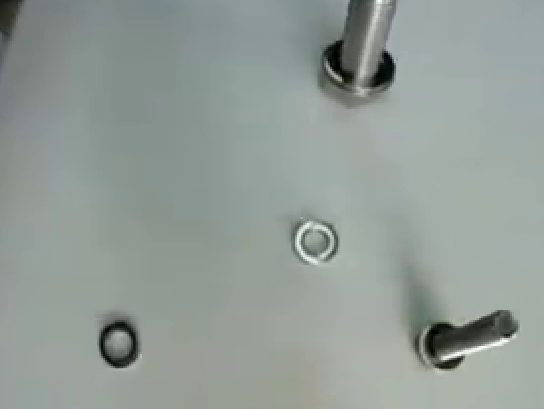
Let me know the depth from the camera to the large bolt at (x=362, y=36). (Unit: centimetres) 17.0 centimetres
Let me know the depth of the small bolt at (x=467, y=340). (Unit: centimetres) 12.0 centimetres
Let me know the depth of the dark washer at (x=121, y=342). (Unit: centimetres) 15.7 centimetres
